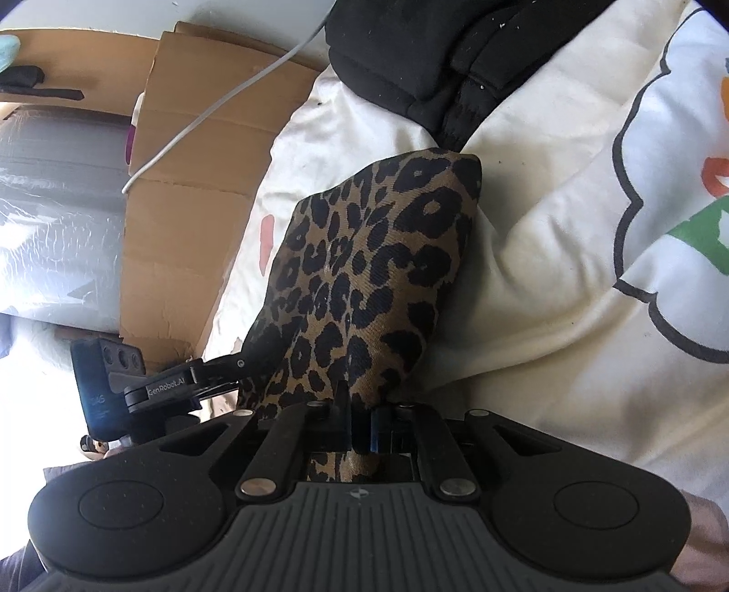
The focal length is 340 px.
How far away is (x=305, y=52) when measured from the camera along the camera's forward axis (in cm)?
31.3

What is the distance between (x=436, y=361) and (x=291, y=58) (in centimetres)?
38.0

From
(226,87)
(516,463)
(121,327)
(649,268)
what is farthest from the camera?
(121,327)

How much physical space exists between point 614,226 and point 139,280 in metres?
0.710

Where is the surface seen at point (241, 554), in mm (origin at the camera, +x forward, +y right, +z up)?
(39, -18, -37)

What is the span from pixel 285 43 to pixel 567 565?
1.505 feet

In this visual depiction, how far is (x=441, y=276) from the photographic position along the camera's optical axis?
0.347 feet

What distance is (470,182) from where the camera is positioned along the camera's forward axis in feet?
0.358

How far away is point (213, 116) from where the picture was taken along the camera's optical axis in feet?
1.143

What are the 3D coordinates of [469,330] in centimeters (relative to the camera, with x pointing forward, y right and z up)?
(13.8, 4.5, -0.9)

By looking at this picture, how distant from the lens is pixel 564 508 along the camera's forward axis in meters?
0.045

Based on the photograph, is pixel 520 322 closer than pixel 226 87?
Yes

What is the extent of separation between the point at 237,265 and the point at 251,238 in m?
0.065

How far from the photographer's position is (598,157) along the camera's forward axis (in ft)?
0.304

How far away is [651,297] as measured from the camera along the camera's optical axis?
0.082 m

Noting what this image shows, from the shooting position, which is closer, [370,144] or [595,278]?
[595,278]

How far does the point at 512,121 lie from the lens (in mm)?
134
